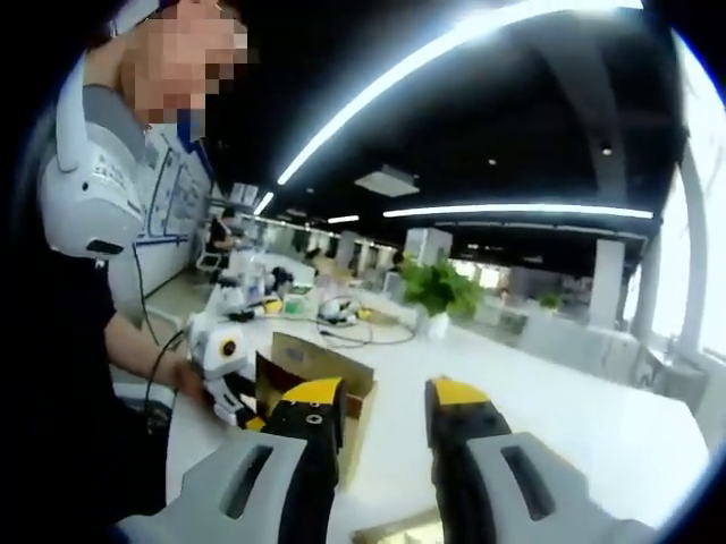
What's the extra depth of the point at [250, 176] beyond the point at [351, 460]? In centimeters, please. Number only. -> 483
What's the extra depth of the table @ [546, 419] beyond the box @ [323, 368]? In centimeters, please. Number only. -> 15
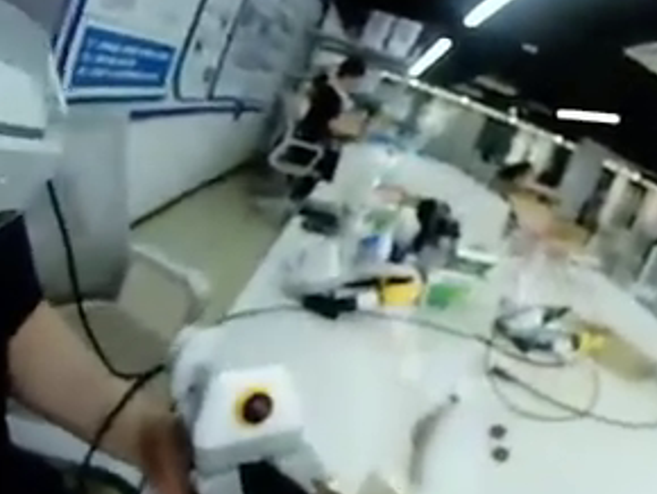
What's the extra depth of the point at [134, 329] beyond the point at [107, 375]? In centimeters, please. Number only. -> 86
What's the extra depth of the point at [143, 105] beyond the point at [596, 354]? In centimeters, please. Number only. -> 201
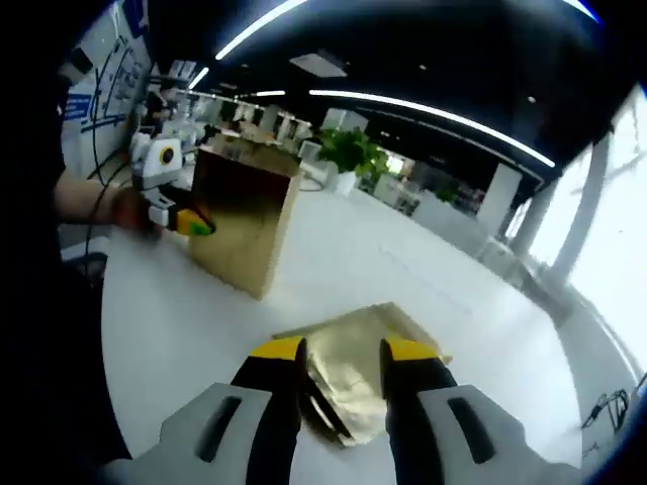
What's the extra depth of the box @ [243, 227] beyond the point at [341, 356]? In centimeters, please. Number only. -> 4
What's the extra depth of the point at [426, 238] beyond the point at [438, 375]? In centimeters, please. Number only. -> 82
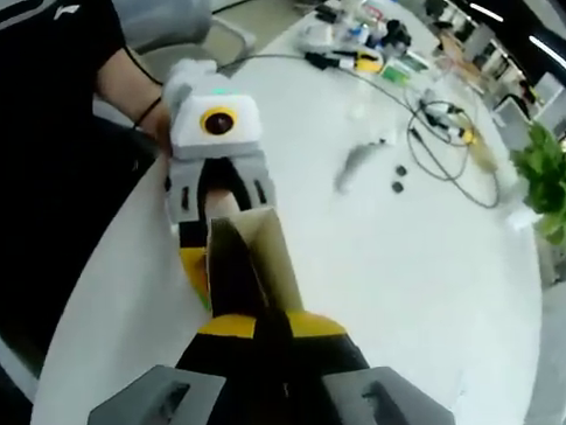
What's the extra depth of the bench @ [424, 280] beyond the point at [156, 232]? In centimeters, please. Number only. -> 9
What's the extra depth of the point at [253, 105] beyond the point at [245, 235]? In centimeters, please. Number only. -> 6
